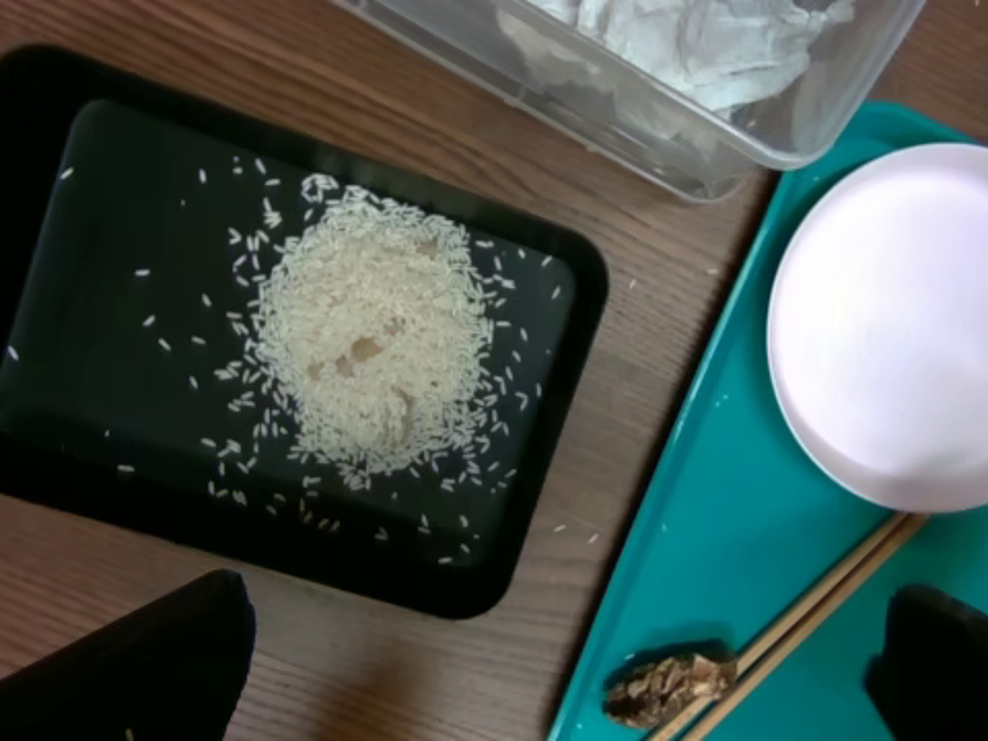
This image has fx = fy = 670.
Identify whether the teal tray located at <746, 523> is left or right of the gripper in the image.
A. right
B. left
A
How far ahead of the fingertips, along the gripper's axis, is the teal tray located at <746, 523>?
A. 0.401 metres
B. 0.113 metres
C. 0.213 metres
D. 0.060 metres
C
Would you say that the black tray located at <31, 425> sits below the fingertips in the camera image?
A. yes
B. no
B
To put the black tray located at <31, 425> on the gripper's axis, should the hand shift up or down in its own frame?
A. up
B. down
B
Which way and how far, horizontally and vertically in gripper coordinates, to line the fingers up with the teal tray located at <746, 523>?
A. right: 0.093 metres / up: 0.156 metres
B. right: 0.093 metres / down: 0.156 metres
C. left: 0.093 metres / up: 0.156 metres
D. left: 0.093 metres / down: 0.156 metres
B
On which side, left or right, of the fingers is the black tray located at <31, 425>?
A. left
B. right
A
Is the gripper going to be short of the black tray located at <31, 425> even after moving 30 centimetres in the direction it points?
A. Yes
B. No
B
